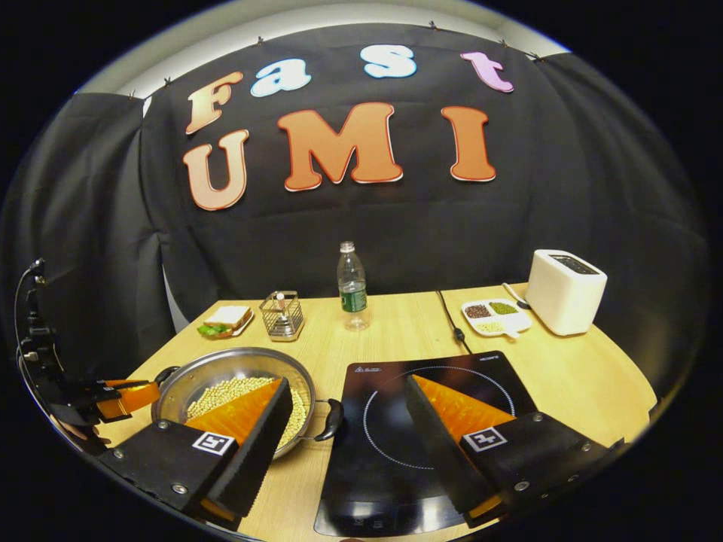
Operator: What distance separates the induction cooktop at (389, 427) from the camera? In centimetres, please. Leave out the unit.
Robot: 23.6
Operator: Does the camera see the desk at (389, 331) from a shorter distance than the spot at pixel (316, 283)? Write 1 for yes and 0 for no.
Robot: 1
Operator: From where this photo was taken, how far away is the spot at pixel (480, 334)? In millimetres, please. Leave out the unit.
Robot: 463
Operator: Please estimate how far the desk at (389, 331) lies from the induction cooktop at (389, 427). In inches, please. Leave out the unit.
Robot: 12.0
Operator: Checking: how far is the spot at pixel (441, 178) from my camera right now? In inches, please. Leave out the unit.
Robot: 25.9
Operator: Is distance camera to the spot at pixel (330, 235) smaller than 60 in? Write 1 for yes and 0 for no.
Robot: 1
